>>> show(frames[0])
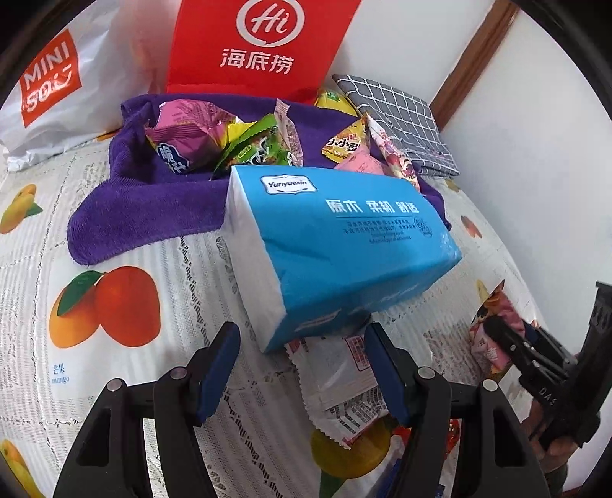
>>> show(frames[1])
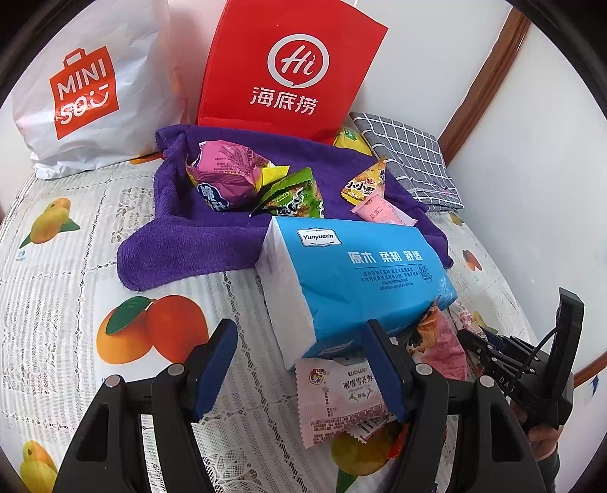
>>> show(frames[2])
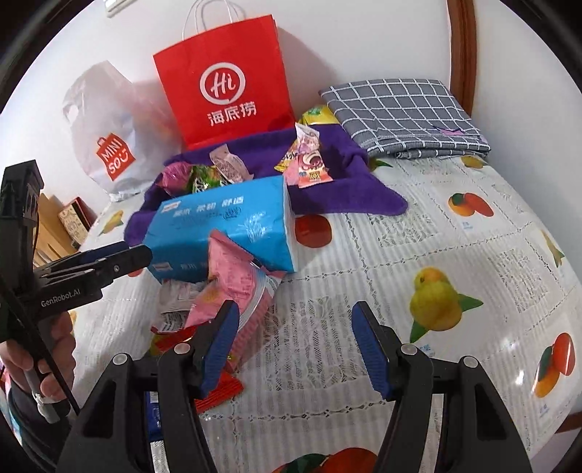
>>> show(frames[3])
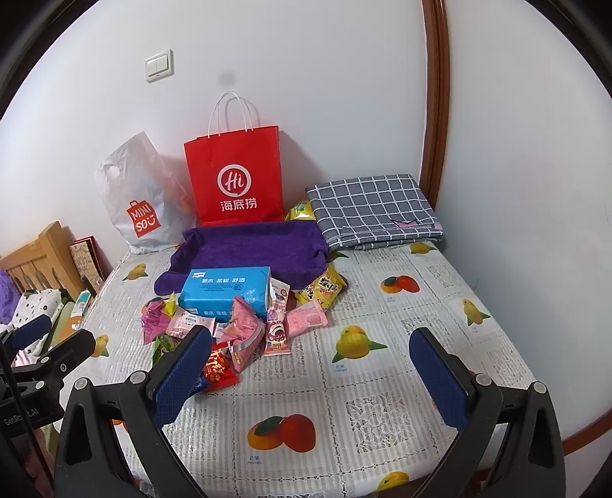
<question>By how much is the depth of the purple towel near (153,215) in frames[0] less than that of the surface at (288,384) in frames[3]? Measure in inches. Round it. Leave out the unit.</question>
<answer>6</answer>
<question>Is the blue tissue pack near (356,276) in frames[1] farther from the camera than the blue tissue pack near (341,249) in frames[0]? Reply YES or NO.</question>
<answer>YES</answer>
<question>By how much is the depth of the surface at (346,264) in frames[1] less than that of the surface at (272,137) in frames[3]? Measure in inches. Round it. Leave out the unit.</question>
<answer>14</answer>
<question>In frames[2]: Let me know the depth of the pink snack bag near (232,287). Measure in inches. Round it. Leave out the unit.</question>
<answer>6</answer>
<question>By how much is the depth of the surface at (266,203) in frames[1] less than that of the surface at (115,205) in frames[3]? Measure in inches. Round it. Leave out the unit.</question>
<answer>10</answer>
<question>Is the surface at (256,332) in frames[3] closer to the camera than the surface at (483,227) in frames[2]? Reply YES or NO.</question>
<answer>NO</answer>
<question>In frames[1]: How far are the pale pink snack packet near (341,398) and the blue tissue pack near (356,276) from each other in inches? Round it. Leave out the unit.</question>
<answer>3</answer>
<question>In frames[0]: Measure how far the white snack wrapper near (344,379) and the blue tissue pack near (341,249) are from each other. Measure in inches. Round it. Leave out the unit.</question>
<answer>3</answer>
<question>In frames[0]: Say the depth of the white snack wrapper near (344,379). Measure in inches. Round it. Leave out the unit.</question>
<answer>4</answer>
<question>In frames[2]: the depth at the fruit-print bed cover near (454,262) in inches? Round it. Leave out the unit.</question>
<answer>7</answer>
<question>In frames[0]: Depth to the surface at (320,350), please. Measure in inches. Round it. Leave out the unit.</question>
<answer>5</answer>
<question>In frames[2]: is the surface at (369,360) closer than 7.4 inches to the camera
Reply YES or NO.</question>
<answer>YES</answer>
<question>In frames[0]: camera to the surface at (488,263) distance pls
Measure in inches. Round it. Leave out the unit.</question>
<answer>11</answer>
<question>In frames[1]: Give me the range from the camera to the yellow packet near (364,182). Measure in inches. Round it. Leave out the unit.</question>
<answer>12</answer>
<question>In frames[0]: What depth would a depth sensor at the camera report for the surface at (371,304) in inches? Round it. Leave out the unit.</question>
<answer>5</answer>
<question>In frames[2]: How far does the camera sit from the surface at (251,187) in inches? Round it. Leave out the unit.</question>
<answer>8</answer>
